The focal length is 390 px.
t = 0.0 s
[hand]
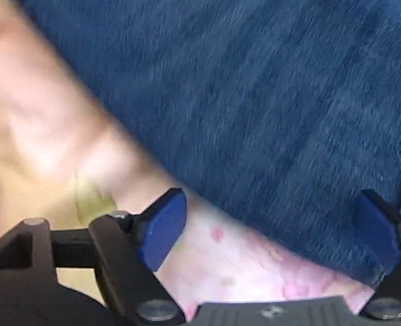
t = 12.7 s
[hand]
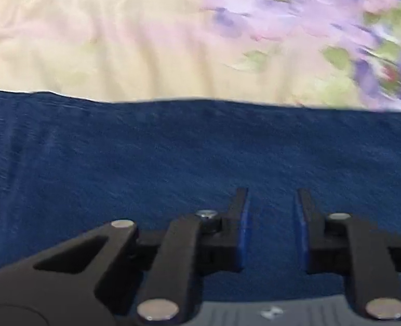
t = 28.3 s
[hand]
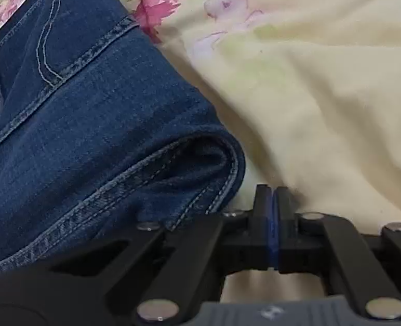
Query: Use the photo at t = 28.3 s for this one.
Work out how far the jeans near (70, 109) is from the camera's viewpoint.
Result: 19.6 cm.
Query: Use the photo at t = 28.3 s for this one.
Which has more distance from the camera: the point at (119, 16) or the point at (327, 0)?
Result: The point at (119, 16).
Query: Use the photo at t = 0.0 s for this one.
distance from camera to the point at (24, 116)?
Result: 16.1 cm.
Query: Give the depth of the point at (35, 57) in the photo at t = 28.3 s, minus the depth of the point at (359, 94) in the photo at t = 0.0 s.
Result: 6.9 cm.
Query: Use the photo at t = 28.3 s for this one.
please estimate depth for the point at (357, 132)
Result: 13.3 cm.
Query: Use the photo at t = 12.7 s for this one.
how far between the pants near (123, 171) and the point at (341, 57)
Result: 16.6 cm.
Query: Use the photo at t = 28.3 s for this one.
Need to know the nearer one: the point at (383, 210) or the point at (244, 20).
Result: The point at (383, 210).
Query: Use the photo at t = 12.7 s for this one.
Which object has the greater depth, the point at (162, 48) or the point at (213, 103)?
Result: The point at (162, 48).
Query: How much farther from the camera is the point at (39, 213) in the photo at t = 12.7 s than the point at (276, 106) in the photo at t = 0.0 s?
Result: 5.9 cm.
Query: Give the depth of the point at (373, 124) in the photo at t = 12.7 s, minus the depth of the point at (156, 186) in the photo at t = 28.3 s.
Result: 4.5 cm.
